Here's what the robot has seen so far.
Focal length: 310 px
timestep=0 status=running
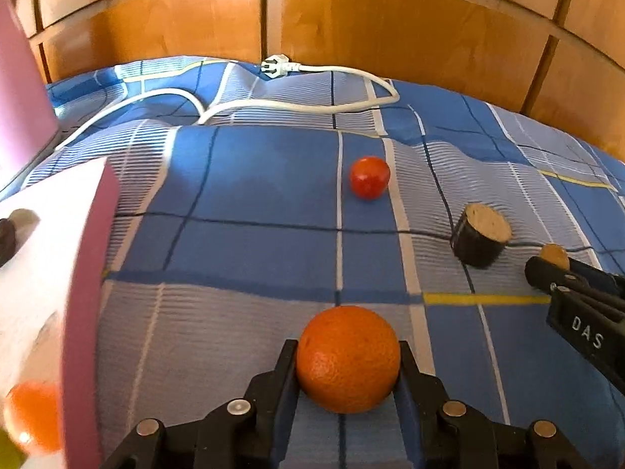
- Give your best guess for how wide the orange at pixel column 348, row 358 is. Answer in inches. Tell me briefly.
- About 1.4 in across.
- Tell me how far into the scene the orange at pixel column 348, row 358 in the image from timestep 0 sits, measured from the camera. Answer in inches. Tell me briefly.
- Maybe 3.6 in.
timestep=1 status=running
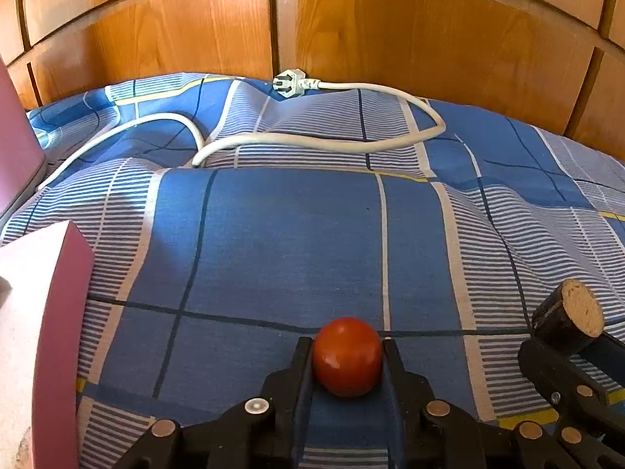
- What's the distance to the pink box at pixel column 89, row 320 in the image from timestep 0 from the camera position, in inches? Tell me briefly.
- About 4.4 in.
